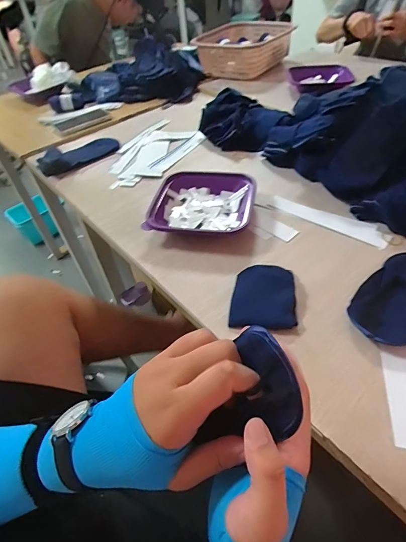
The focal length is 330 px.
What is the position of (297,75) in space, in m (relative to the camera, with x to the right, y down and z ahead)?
(0.298, -0.617, 1.036)

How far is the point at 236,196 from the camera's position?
63.7 cm

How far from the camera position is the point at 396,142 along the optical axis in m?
0.59

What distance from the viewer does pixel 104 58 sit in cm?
166.6

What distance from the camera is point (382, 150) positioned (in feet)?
1.91

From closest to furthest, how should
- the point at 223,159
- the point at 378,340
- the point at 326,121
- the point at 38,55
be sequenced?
the point at 378,340 < the point at 326,121 < the point at 223,159 < the point at 38,55

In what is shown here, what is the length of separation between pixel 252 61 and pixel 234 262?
883mm

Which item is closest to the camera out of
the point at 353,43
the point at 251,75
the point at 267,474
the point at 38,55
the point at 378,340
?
the point at 267,474

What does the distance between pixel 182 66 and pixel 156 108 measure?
22.4 cm

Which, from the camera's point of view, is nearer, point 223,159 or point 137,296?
point 223,159

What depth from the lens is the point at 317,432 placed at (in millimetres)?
351

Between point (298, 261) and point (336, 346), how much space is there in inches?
6.13

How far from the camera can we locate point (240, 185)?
0.64 m

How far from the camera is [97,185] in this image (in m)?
0.77

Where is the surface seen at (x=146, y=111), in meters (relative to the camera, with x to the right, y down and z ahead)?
(-0.183, -0.516, 1.061)

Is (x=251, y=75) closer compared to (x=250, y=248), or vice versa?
(x=250, y=248)

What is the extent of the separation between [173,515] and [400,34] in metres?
1.50

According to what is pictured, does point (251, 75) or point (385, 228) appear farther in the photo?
point (251, 75)

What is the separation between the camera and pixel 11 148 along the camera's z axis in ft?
3.40

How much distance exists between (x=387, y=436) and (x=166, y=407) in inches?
9.83

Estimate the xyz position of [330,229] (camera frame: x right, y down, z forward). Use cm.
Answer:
(22.3, -7.2, 57.1)

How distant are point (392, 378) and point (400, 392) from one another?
0.055ft

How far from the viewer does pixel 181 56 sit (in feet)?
3.73
